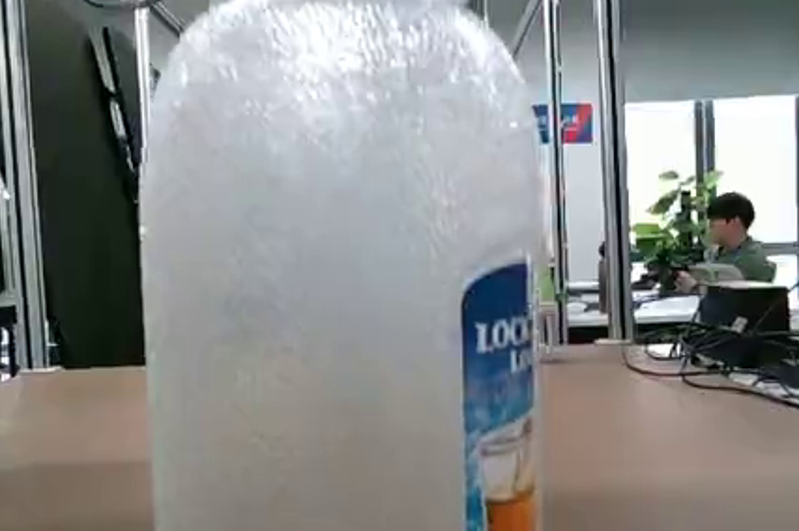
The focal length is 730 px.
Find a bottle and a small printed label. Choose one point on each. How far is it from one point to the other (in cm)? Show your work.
Bottle: pixel (341, 208), depth ≈ 12.8 cm
Small printed label: pixel (496, 311), depth ≈ 13.9 cm
Offset across the image ≈ 3.4 cm
Depth offset = 13.9 - 12.8 = 1.1 cm
Distance = sqrt(offset across the image^2 + depth offset^2) = sqrt(3.4^2 + 1.1^2) = 3.6 cm
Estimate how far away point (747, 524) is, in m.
0.459
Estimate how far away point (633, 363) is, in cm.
115.6
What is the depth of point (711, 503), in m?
0.501
